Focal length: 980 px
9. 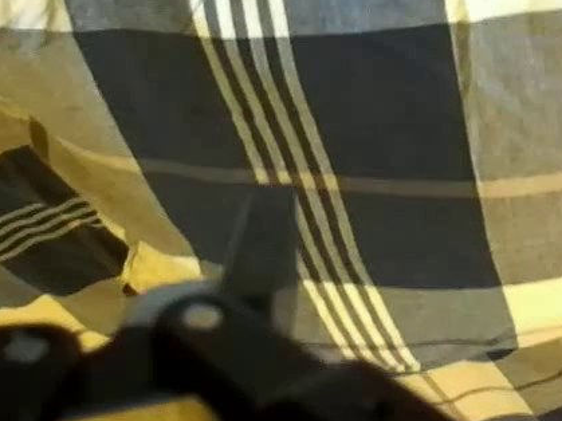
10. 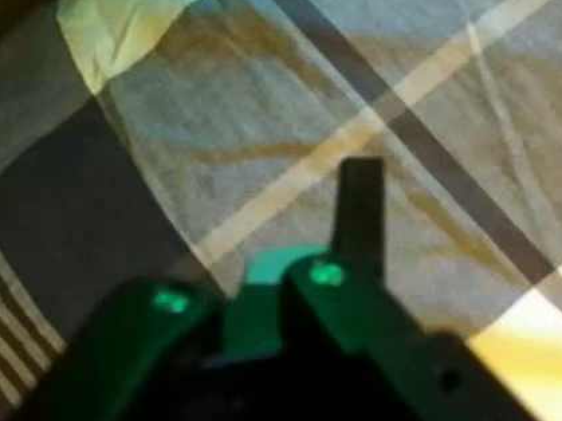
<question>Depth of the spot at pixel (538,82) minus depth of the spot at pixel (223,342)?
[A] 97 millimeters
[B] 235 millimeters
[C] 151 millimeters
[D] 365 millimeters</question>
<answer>[B] 235 millimeters</answer>
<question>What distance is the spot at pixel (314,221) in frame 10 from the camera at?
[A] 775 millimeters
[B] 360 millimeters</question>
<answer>[B] 360 millimeters</answer>
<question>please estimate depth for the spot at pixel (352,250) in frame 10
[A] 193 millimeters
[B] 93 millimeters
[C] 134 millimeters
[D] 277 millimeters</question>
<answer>[C] 134 millimeters</answer>
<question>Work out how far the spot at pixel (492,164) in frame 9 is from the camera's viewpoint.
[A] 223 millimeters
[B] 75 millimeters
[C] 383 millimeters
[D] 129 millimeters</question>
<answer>[C] 383 millimeters</answer>
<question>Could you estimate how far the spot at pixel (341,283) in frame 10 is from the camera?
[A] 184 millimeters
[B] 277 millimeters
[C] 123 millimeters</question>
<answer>[C] 123 millimeters</answer>
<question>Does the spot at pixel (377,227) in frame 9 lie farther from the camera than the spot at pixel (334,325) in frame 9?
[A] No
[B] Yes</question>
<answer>[A] No</answer>
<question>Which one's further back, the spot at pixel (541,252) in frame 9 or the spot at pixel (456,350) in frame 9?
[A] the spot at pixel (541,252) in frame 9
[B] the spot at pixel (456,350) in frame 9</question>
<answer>[B] the spot at pixel (456,350) in frame 9</answer>
